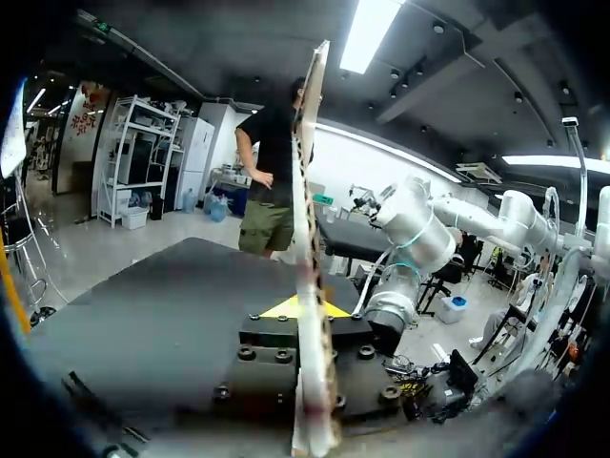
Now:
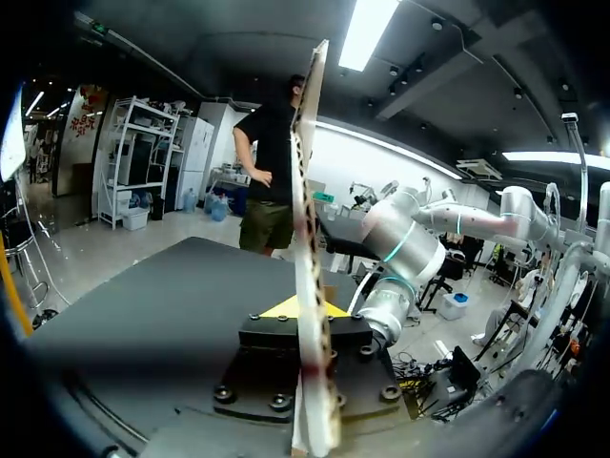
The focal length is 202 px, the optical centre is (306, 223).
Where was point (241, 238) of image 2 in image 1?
[240, 239]
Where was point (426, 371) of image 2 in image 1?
[423, 374]
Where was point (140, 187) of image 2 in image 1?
[140, 186]
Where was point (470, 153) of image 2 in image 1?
[470, 156]
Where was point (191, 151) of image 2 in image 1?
[191, 151]
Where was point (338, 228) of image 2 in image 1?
[337, 230]
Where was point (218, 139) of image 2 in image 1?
[219, 140]
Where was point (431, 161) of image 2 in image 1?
[430, 164]
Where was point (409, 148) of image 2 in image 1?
[409, 151]
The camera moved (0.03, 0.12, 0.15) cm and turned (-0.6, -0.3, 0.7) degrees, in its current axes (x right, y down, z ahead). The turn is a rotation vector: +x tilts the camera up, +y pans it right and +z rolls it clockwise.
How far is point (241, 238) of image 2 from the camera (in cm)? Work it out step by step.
In image 1: (240, 239)
Lens distortion: small
Without the rotation = (240, 239) rotated by (0.6, 0.3, -0.7) degrees = (241, 238)
Shift in x = 241 - 241 = 0 px, too small to triangulate
Depth by eye ≈ 121.7 cm
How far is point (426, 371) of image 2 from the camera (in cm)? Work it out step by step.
In image 1: (423, 374)
Lens distortion: too large to triangulate
Depth by eye ≈ 96.9 cm
